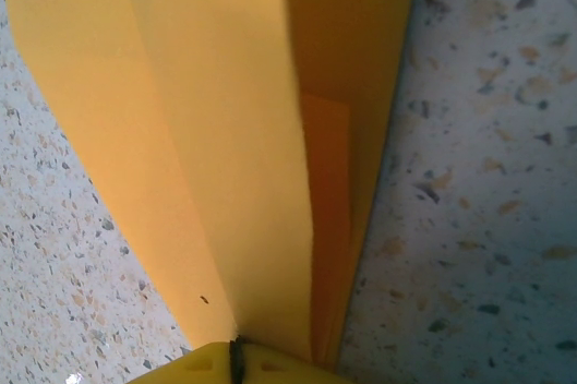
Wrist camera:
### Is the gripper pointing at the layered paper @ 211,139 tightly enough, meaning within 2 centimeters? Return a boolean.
false

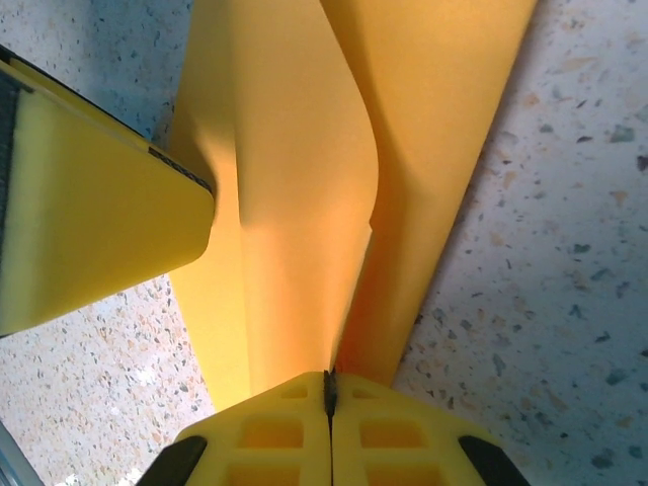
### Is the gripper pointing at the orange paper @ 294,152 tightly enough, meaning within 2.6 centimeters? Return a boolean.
false

